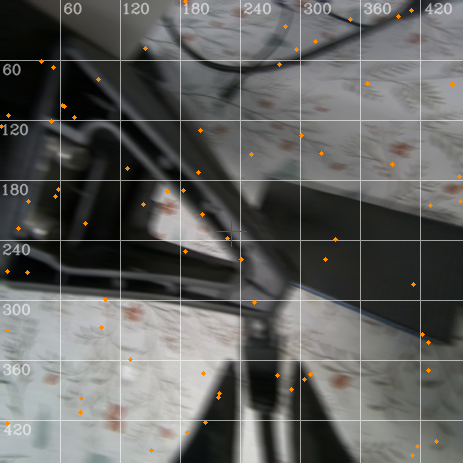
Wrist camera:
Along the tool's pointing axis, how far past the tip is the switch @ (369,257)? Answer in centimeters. 7.8 cm forward.
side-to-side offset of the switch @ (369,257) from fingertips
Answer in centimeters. Estimate: 6.9 cm to the right.
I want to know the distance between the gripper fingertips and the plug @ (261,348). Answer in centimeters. Approximately 2.0 cm.
